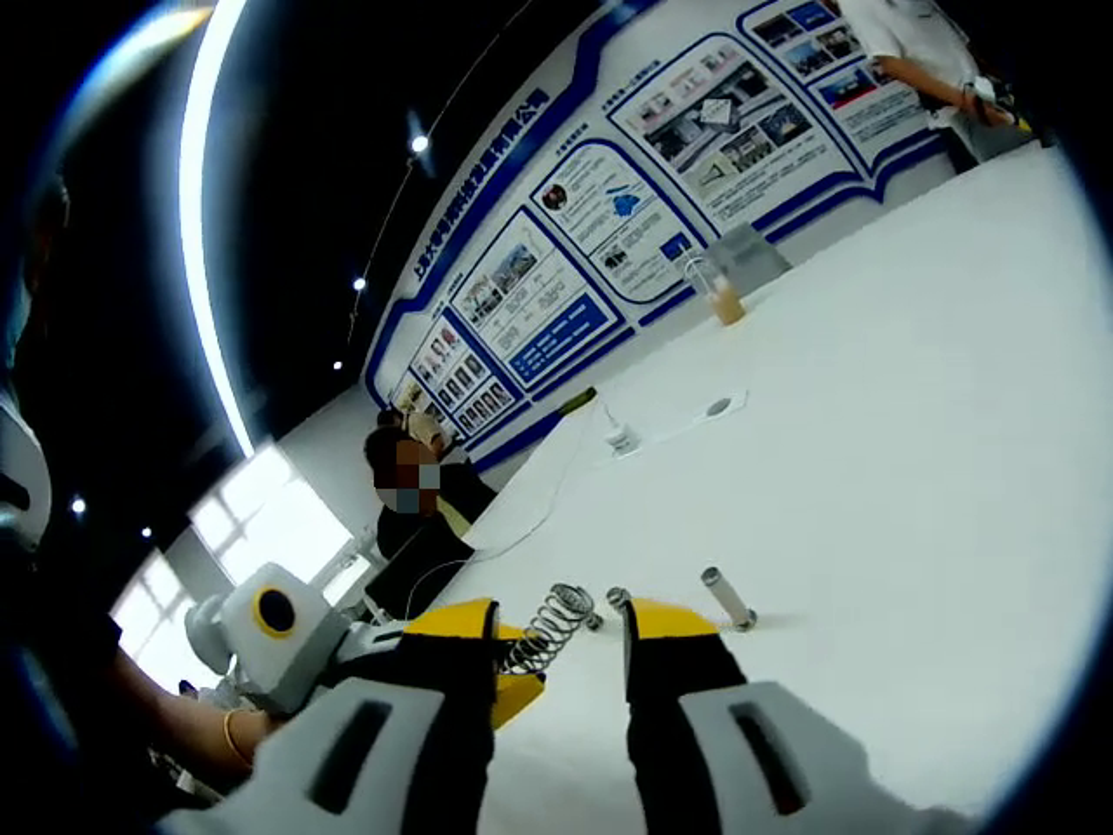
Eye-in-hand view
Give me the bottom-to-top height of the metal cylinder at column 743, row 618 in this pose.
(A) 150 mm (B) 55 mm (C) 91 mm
(B)

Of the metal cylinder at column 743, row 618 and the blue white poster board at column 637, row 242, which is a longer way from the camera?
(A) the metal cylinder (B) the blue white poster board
(B)

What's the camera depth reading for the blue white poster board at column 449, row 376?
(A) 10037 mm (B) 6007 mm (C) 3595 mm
(C)

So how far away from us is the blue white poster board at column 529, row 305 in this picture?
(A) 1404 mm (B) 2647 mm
(B)

